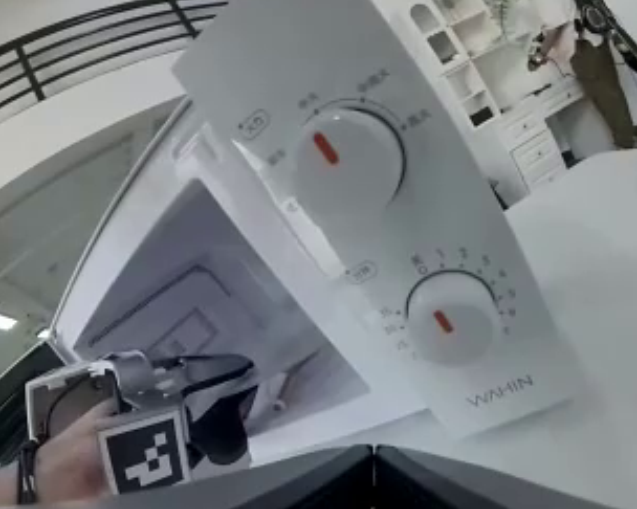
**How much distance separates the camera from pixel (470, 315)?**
11.1 centimeters.

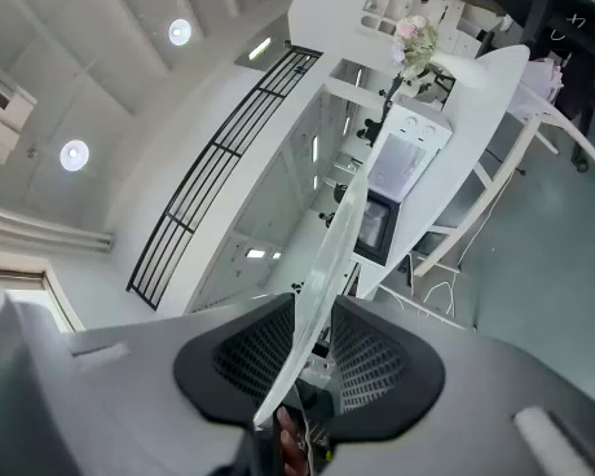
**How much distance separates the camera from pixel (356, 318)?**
8.8 centimeters.

